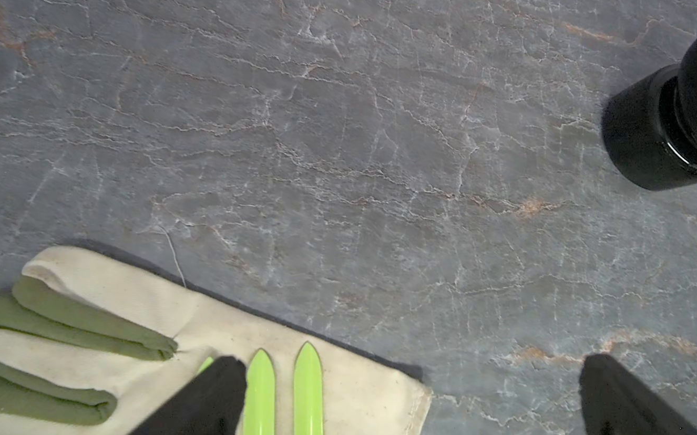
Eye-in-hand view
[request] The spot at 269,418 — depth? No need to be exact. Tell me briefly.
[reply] The distance between the lens and the spot at 269,418 is 9in.
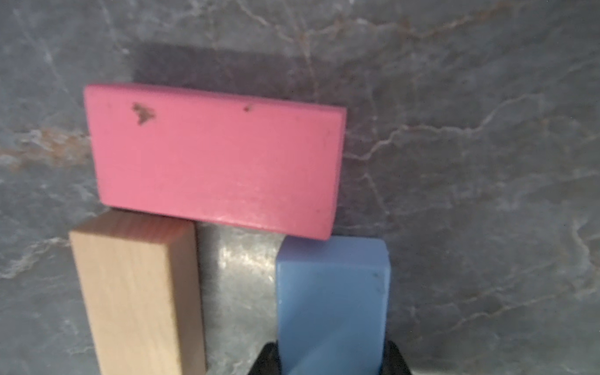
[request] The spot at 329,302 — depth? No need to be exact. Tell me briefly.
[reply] The distance between the lens and the spot at 329,302 is 3in.
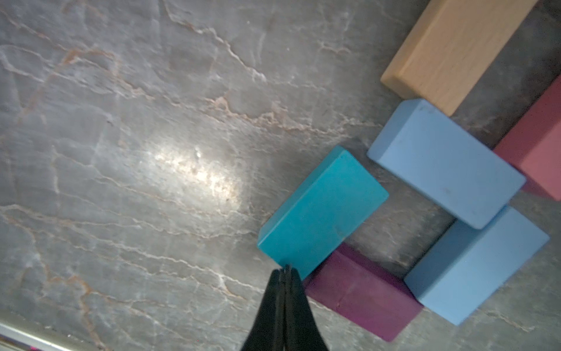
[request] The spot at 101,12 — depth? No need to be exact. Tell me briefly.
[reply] The distance between the lens and the spot at 101,12 is 3in.
